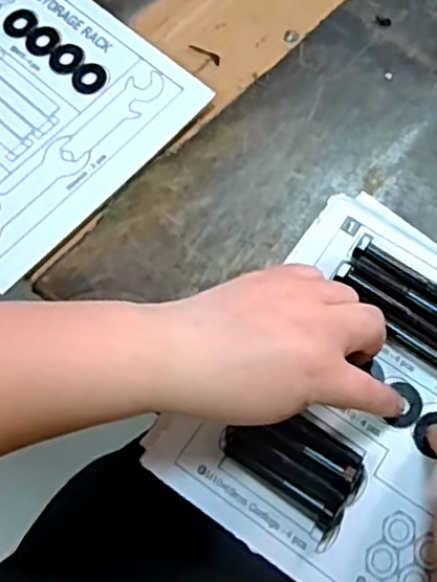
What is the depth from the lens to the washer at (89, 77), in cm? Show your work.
Edges: (71, 79), (106, 79)
Physical size across the view ≈ 2.4 cm
Size in pixels = 106 − 71 = 35 px
Focal length ≈ 650 px
Distance from the camera = focal length × physical size / size in pixels = 650 × 2.4 / 35 = 44.6 cm
